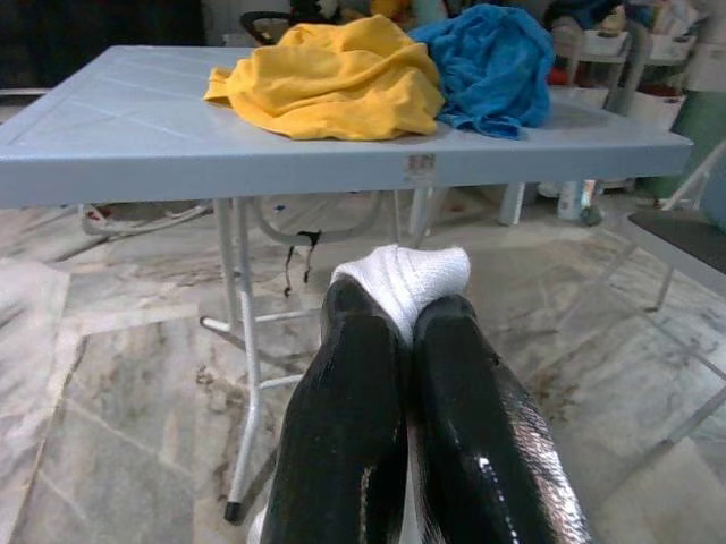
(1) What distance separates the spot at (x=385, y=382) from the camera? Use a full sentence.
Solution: The distance from the camera to the spot at (x=385, y=382) is 6 cm.
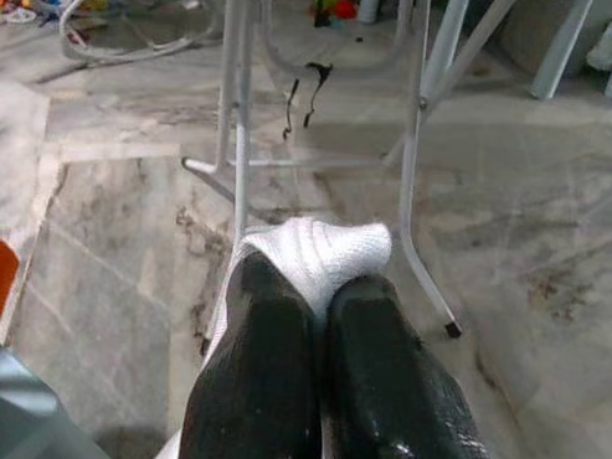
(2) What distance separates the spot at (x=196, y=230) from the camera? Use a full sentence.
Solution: The distance from the camera to the spot at (x=196, y=230) is 116 cm.
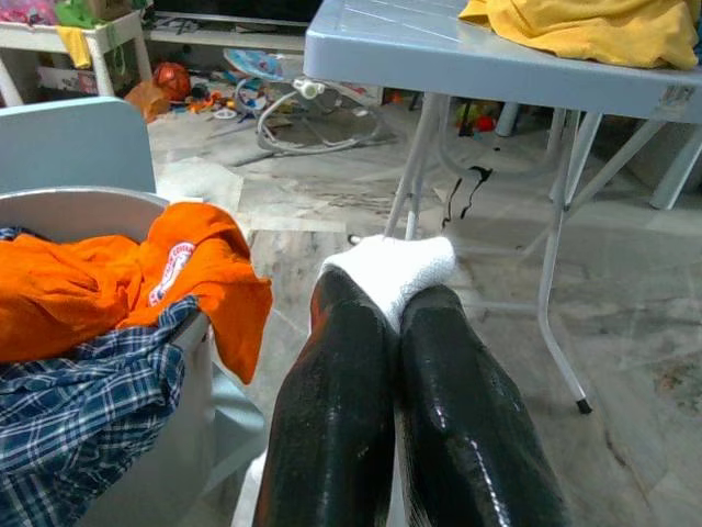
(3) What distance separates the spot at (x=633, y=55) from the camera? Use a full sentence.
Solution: The distance from the camera to the spot at (x=633, y=55) is 45 cm.
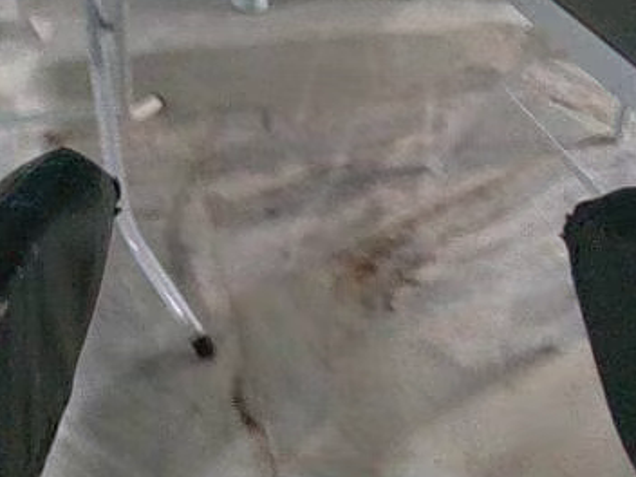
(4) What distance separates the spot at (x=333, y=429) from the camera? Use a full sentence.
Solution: The distance from the camera to the spot at (x=333, y=429) is 96 cm.
